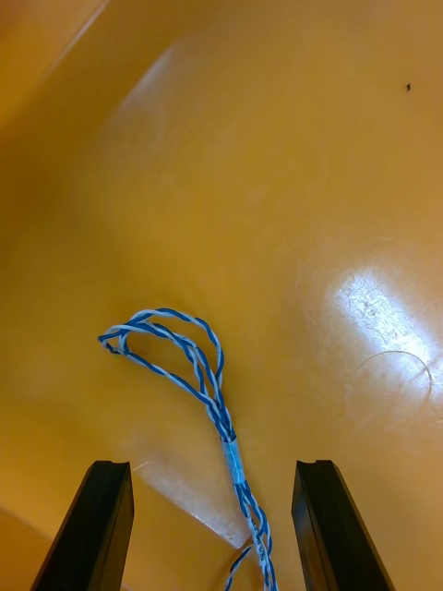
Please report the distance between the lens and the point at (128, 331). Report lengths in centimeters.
That's 12.1 centimeters.
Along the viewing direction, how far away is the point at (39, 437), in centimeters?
It's about 13.0 centimeters away.
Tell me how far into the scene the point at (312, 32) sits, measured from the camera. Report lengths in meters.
I'd estimate 0.103 meters.
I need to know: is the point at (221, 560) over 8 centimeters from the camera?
Yes
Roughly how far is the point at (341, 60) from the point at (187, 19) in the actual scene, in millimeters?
I get 46 millimeters.
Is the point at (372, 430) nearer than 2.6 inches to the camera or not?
No
